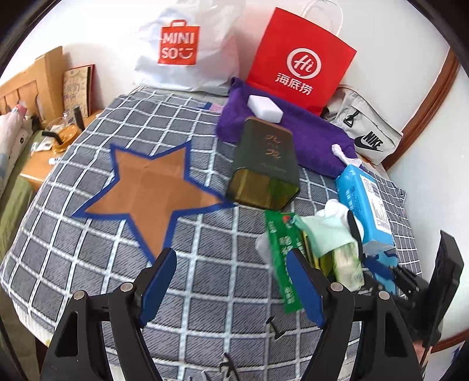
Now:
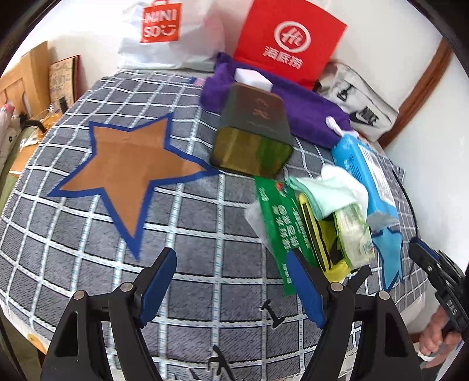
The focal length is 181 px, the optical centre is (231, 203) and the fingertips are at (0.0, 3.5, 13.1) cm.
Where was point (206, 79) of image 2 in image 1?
[222, 109]
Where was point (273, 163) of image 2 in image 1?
[281, 198]
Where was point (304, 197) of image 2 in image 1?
[307, 234]
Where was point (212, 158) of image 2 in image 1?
[227, 192]
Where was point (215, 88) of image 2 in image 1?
[230, 120]
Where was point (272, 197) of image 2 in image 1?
[279, 228]
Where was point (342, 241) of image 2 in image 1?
[337, 273]
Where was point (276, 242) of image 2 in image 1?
[281, 270]
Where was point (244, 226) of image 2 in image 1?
[254, 254]
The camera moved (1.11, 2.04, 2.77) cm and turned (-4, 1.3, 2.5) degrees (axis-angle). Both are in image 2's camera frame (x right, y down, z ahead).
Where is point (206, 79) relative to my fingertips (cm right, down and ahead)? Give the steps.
Match in image 1: (222, 109)
Lens distortion: too large to triangulate
Depth by eye: about 22.0 cm
Right of the camera: about -3.7 cm
Down from the camera: about -18.4 cm
Offset = (right, down, depth) - fingertips = (-3.7, -18.4, 22.0) - (0.0, 3.5, 13.1) = (-3.7, -21.9, 8.9) cm
If I closed now, would that point be between the fingertips? no
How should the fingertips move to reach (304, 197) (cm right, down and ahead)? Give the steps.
Match in image 1: (307, 234)
Lens distortion: too large to triangulate
Depth by eye: about 17.6 cm
Right of the camera: about 7.6 cm
Down from the camera: about -0.6 cm
Offset = (right, down, depth) - fingertips = (7.6, -0.6, 17.6) - (0.0, 3.5, 13.1) = (7.6, -4.1, 4.5) cm
If I closed now, would that point be between the fingertips? no
